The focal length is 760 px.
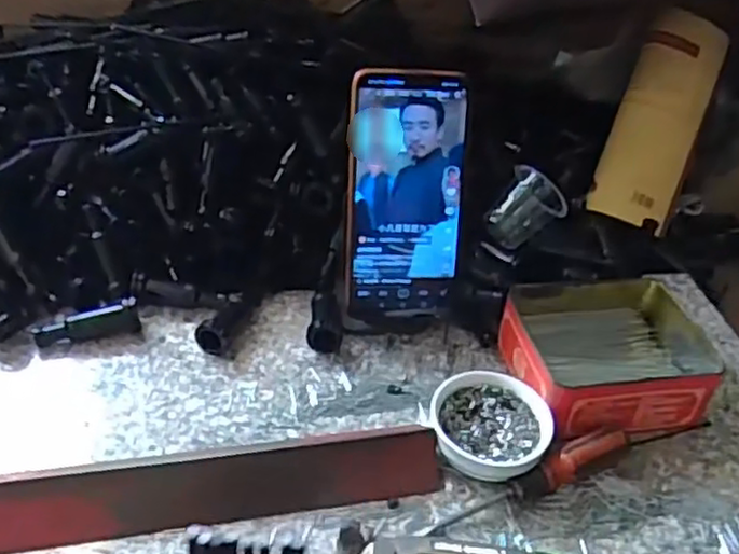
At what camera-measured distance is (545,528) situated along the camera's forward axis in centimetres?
43.2

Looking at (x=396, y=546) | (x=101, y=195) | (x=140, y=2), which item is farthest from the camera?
(x=140, y=2)

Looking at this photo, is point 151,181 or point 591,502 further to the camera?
point 151,181

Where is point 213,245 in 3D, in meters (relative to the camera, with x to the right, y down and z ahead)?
(-0.116, -0.024, 0.568)

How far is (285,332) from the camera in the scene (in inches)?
21.42

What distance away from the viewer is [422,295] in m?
0.537

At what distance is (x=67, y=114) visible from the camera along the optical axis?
1.908ft

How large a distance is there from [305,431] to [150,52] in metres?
0.327

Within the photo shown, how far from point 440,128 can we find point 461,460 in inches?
8.39

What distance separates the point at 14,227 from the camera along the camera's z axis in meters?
0.540

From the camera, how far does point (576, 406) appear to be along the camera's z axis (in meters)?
0.466

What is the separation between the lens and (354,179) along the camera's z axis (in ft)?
1.654

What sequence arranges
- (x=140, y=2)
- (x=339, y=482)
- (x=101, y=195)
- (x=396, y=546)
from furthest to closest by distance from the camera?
(x=140, y=2) > (x=101, y=195) > (x=339, y=482) > (x=396, y=546)

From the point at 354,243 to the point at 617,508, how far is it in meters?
0.234

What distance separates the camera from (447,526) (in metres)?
0.427

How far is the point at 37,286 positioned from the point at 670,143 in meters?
0.539

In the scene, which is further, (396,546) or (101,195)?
(101,195)

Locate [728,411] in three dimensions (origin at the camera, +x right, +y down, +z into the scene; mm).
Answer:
(248, 93, 520)

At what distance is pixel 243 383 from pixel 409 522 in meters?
0.145

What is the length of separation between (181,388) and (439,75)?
26.2cm

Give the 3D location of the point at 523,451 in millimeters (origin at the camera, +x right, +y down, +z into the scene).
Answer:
(91, 103, 446)

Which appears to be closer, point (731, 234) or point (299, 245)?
point (299, 245)

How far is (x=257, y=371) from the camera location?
1.672 ft
